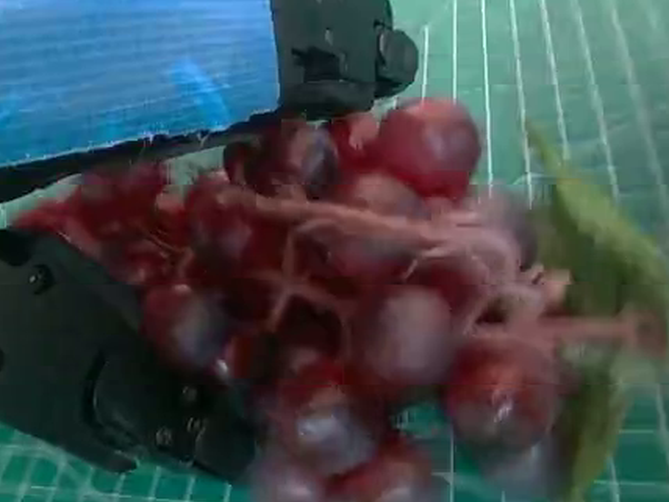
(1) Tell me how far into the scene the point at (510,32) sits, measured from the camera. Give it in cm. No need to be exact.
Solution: Roughly 22 cm.
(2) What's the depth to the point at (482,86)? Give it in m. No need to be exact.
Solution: About 0.21 m.
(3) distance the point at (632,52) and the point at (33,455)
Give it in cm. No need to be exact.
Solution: Somewhere around 21 cm.
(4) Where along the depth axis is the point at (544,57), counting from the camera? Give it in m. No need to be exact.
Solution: That's 0.21 m.
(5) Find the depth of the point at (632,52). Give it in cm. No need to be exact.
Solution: Close to 20 cm.
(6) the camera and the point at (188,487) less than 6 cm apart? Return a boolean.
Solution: False
